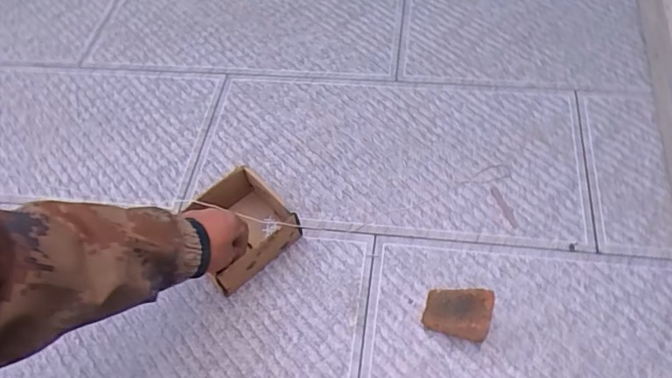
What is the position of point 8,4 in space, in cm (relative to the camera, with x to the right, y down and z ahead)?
(-67.9, -38.2, 108.2)

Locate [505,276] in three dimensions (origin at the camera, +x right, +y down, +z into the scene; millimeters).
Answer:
(222, 115, 684)

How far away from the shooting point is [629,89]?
33.16 inches

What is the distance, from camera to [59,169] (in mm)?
843

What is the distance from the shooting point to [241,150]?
82.6 cm

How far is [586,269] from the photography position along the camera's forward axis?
683 mm

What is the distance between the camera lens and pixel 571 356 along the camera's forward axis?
626mm

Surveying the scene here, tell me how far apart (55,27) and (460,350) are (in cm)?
93.9

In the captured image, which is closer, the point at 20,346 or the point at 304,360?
the point at 20,346

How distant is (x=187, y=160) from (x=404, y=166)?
0.338m

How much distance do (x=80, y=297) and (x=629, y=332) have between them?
23.95 inches

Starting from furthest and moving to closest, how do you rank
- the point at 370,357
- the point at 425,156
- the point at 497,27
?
1. the point at 497,27
2. the point at 425,156
3. the point at 370,357

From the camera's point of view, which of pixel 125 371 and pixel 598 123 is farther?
pixel 598 123

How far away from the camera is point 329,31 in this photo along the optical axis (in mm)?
951

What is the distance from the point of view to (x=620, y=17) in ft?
3.020

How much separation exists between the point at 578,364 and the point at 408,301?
21.3 cm

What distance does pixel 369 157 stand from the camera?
2.645 feet

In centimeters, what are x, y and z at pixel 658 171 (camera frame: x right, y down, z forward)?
(47.1, -2.6, 76.2)

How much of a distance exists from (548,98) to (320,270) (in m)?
0.461

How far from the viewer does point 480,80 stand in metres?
0.868

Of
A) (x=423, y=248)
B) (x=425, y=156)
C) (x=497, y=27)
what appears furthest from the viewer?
(x=497, y=27)

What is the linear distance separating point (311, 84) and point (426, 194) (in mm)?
284

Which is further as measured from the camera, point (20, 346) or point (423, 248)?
point (423, 248)
